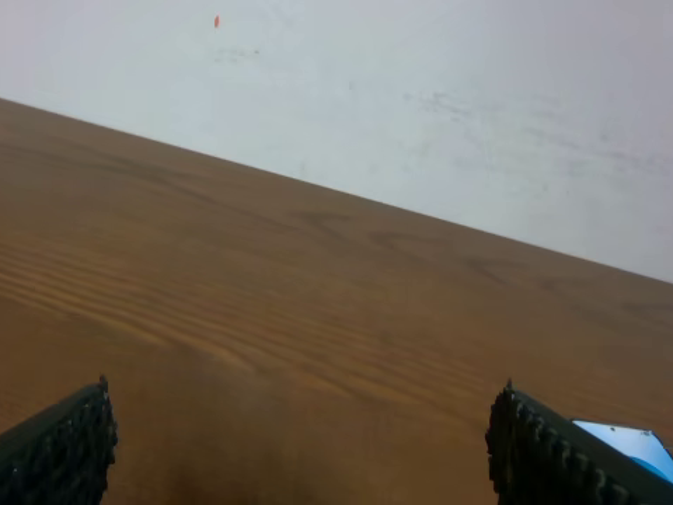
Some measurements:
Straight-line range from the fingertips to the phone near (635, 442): 356 mm.
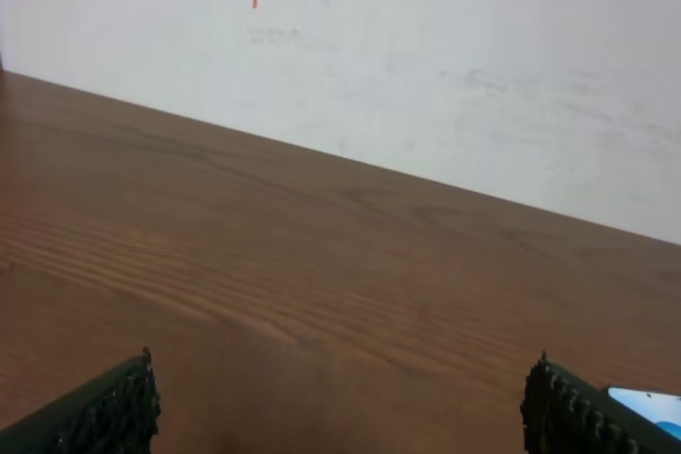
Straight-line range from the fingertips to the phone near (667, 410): 351 mm.
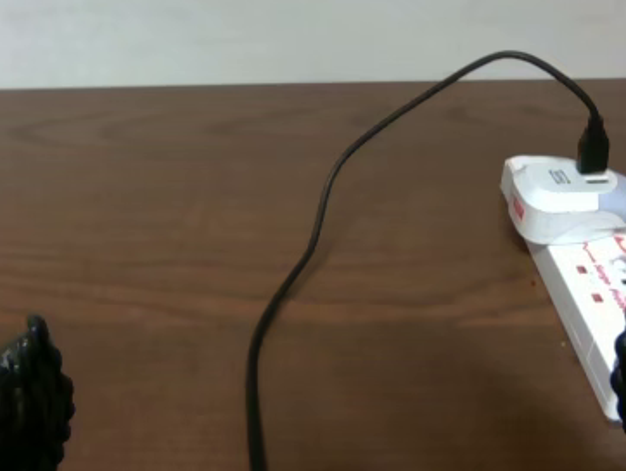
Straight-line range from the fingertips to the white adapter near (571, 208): 269 mm.
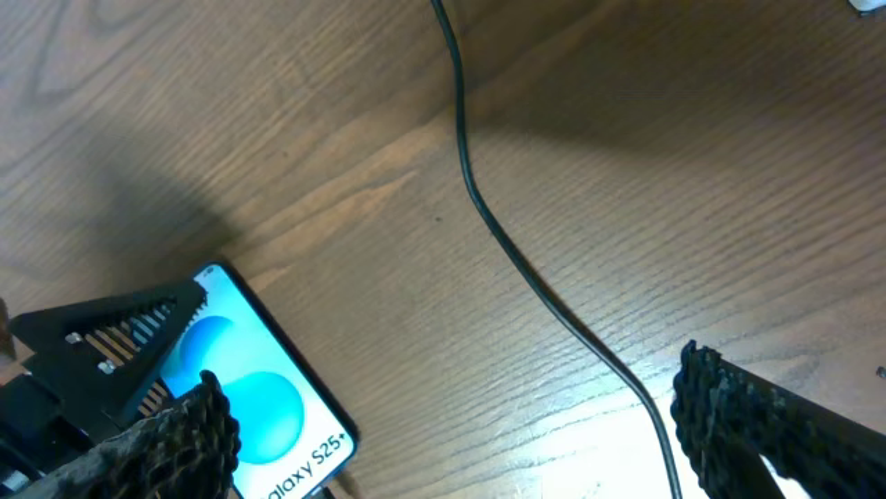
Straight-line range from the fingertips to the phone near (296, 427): 222 mm.
